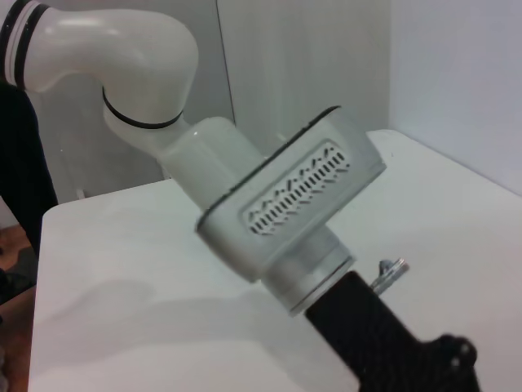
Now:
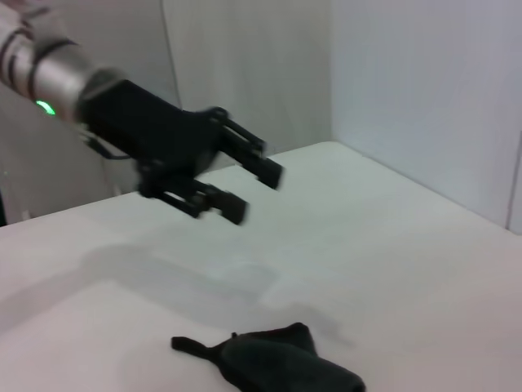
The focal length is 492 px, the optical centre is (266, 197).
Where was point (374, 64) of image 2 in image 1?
[441, 51]
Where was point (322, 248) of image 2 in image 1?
[380, 239]
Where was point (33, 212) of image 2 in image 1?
[86, 190]
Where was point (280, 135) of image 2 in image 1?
hidden
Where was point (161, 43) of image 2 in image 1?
[216, 28]
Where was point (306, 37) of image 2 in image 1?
[367, 22]
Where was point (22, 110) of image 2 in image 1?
[81, 92]
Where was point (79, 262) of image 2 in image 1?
[139, 241]
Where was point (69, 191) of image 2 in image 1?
[123, 172]
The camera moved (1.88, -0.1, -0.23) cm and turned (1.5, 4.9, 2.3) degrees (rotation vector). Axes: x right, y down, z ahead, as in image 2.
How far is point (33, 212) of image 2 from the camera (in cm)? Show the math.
Same point in image 1: (86, 190)
Lens distortion: small
Without the rotation = (86, 190) rotated by (-1.5, -4.9, -2.3) degrees = (37, 211)
Disparity in x = 37 - 33 = 4 px, too small to triangulate
Depth by eye ~ 202.4 cm
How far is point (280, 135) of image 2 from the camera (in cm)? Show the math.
Same point in image 1: hidden, so can't triangulate
Depth by eye ~ 127.0 cm
